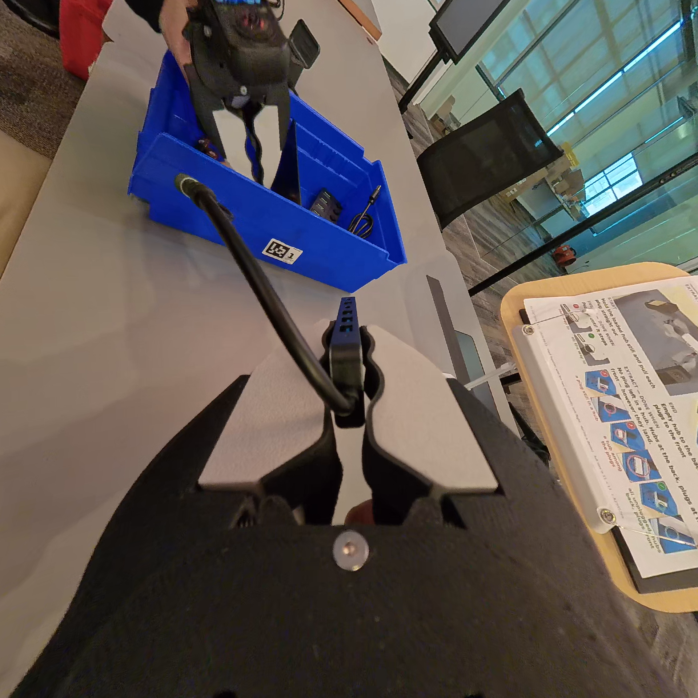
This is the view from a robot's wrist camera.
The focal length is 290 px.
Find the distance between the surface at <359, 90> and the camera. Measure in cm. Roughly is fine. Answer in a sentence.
The range from the camera to the surface at <359, 90> is 90 cm.
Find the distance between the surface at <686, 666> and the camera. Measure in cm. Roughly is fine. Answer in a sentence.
The range from the camera to the surface at <686, 666> is 232 cm.
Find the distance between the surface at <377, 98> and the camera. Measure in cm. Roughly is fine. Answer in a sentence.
The range from the camera to the surface at <377, 98> is 98 cm.
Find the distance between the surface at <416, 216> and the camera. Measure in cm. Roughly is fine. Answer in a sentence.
The range from the camera to the surface at <416, 216> is 77 cm.
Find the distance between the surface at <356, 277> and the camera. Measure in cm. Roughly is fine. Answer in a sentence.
The range from the camera to the surface at <356, 277> is 41 cm.
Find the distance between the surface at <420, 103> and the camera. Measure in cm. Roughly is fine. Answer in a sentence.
The range from the camera to the surface at <420, 103> is 436 cm.
